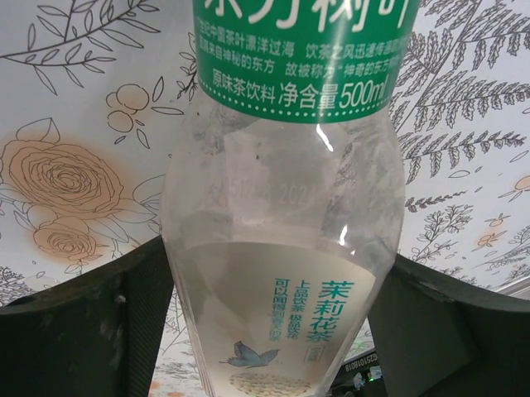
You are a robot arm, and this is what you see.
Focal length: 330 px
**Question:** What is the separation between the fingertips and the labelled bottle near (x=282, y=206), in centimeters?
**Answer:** About 8.8 cm.

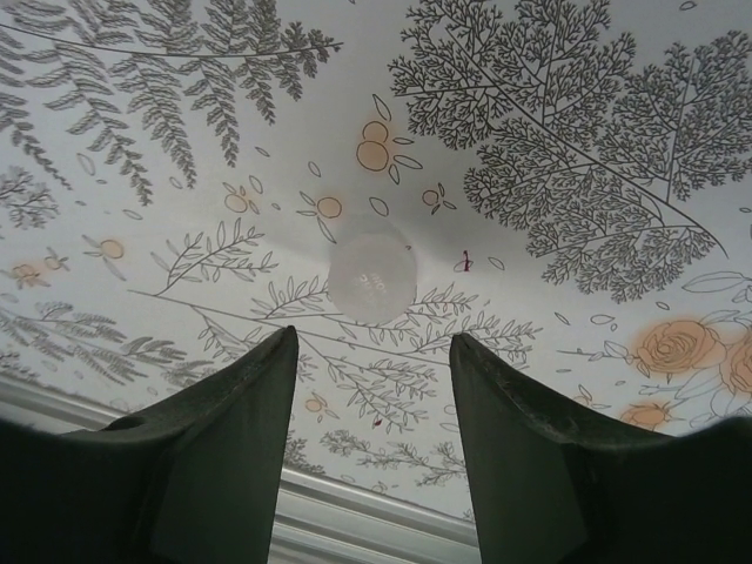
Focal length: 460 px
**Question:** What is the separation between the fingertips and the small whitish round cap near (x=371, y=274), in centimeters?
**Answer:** About 3.5 cm.

